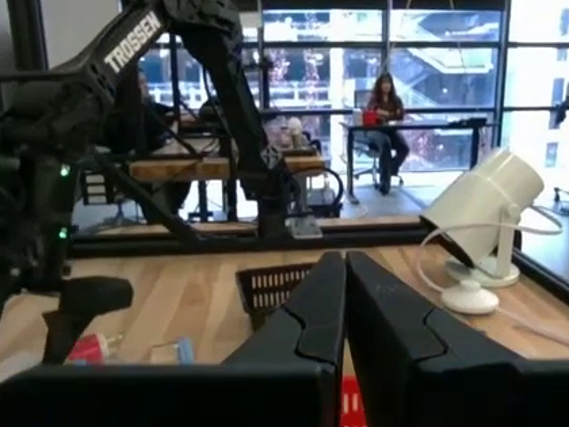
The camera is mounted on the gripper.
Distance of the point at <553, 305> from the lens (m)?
0.54
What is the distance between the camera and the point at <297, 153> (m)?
1.80
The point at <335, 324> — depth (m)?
0.07
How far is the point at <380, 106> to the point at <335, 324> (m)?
4.24
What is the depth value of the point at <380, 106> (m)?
4.09
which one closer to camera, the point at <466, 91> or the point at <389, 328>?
point at <389, 328>
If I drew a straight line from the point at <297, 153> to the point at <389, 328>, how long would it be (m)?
1.75
